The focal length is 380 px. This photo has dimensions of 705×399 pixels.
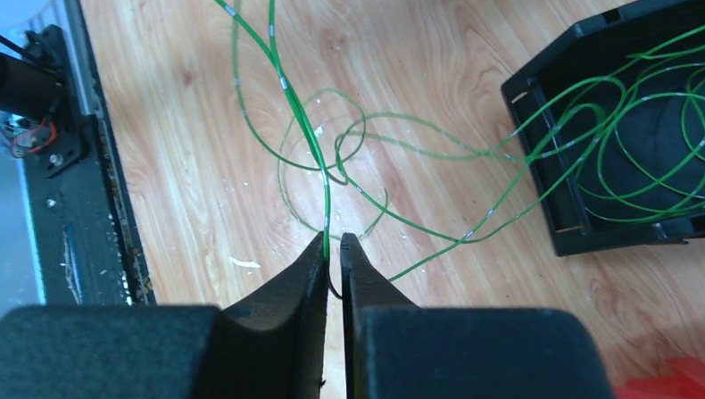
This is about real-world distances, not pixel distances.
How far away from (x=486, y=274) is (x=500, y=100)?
0.131 metres

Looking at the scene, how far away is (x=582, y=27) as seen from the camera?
0.202 metres

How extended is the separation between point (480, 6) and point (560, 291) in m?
0.224

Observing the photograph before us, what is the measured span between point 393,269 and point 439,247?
1.58 inches

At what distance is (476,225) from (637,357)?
0.126 meters

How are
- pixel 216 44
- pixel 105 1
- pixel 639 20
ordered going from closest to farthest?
pixel 639 20 → pixel 216 44 → pixel 105 1

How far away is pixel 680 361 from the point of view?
0.732ft

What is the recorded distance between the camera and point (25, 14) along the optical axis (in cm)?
52.6

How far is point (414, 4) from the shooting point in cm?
32.3

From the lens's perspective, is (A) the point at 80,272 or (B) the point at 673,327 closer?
(B) the point at 673,327

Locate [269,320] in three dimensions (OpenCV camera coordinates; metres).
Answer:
(-0.015, 0.022, 0.069)

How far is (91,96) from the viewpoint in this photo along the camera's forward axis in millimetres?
459

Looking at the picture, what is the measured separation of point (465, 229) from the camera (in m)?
0.287

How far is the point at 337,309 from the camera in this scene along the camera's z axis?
31.4cm

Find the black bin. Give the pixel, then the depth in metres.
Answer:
[620, 237], 0.199 metres

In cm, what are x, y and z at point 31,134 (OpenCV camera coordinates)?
(-39.9, -8.1, 47.1)

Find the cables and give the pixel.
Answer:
(285, 85)

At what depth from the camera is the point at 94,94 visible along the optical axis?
0.459m

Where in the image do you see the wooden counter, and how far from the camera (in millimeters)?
[201, 114], 392 millimeters

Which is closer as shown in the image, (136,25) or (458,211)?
(458,211)
